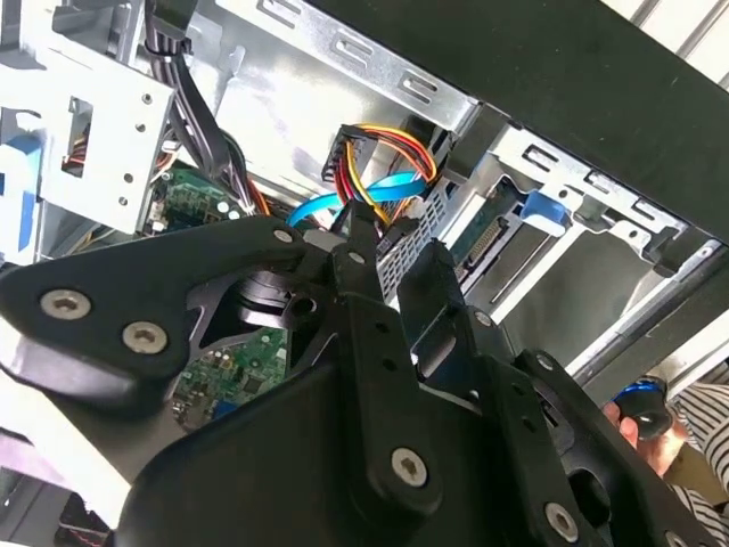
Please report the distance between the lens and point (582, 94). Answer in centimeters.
~13.0 centimeters.
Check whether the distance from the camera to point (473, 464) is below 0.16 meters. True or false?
True.
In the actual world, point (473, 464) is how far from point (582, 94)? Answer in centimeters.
~10.9 centimeters.
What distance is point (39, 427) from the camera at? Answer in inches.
~2.5 inches.
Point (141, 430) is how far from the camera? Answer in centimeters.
~6.4 centimeters.
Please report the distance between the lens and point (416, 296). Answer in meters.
~0.141 meters.
